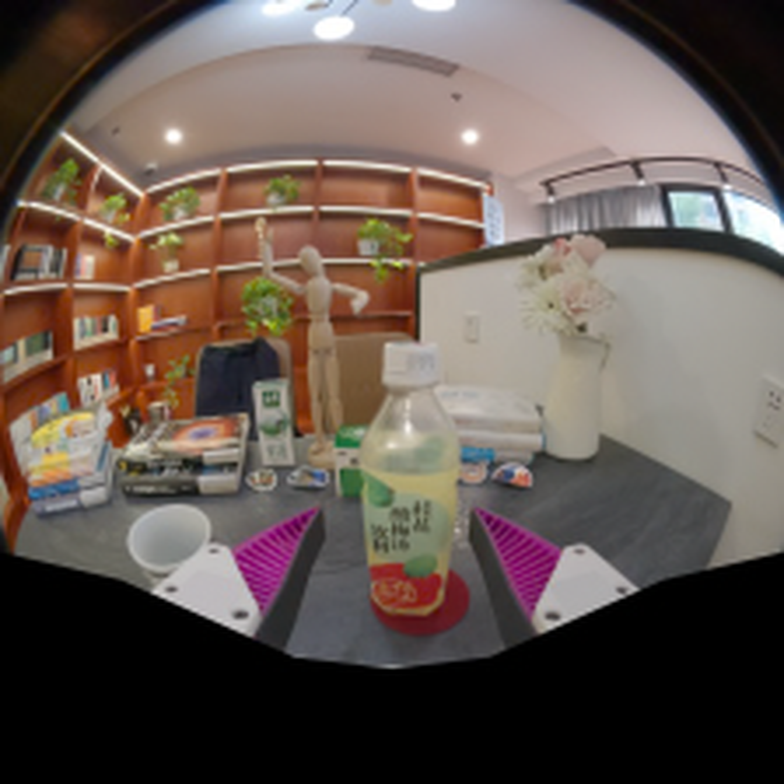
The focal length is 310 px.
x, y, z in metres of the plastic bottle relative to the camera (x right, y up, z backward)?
(0.009, -0.034, -0.153)
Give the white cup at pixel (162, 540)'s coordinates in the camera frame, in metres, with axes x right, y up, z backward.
(-0.191, -0.125, -0.171)
